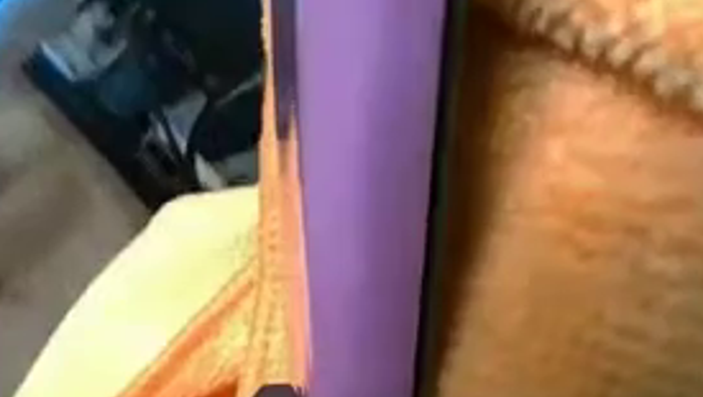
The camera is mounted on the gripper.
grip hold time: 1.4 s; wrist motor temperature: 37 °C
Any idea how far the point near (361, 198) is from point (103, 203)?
55.7 centimeters
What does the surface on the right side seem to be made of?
It seems to be made of a soft, fuzzy fabric.
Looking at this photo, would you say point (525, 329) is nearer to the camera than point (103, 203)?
yes
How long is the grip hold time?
The grip hold time is 1.4 s.
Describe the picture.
A blurry close-up shows a long, smooth purple object running from top to bottom, with orange and pale yellow fabric around it and dark, shiny things in the upper left.
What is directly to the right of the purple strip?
Fuzzy orange-brown fabric.
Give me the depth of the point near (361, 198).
7.0 centimeters
